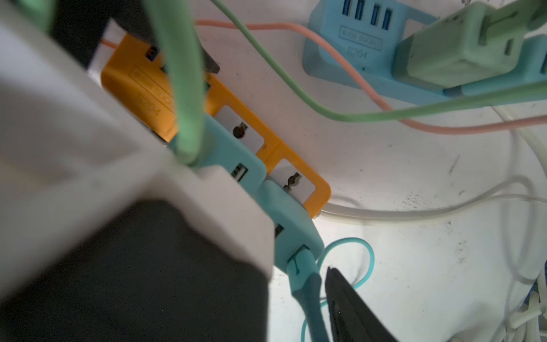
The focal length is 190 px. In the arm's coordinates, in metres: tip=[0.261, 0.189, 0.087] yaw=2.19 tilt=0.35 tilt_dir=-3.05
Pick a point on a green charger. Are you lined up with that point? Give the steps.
Green charger: pixel (466, 49)
Spot straight below the gripper: (257, 214)
Gap right in the image ≈ 0.101 m
Gap up in the image ≈ 0.106 m
Image right, in the arm's axes = (cos(yaw), sin(yaw)) = (cos(2.19), sin(2.19)) = (-0.580, 0.814)
Image up, in the arm's axes = (-sin(yaw), cos(yaw)) = (-0.814, -0.580)
Move = gap right × image right + gap up × image up = 0.101 × (-0.580, 0.814) + 0.106 × (-0.814, -0.580) = (-0.145, 0.021) m
Target = tip + move = (0.261, 0.189) + (-0.145, 0.021) = (0.116, 0.210) m
Distance to move = √((-0.145)² + 0.021²) = 0.147 m
Lined up (within 0.02 m)? 0.147 ≥ 0.02, so no
